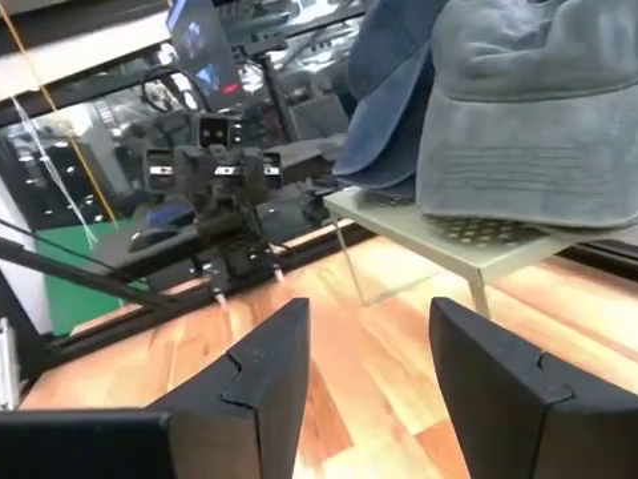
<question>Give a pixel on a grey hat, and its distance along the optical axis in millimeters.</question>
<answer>x=568, y=108, 241 millimetres</answer>
